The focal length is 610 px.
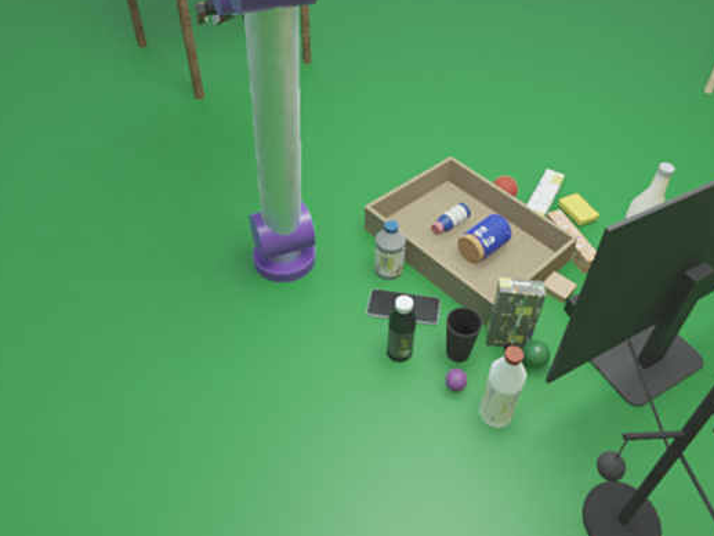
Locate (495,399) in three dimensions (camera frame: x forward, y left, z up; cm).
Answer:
(107.5, -24.3, -23.1)

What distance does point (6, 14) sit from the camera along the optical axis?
2.178 metres

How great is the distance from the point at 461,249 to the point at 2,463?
3.067ft

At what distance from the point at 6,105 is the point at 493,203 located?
54.19 inches

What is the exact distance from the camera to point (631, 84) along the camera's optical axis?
1979mm

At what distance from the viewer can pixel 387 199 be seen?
1461mm

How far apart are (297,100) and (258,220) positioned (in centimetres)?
32.8

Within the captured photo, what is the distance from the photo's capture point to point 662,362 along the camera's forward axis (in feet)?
3.973

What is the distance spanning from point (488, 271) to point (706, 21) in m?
1.831

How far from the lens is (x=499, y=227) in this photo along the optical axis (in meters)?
1.383

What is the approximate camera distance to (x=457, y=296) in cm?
131.7

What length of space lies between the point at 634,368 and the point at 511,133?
2.739 ft

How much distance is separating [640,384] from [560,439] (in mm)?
215

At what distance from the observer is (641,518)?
1.003 metres

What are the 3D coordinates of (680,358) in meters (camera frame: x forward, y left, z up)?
(1.217, -0.669, -0.190)

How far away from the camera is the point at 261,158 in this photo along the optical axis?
1.130 metres

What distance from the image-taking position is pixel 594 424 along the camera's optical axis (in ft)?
3.717

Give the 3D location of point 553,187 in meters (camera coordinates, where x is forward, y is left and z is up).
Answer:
(1.546, -0.513, 0.210)
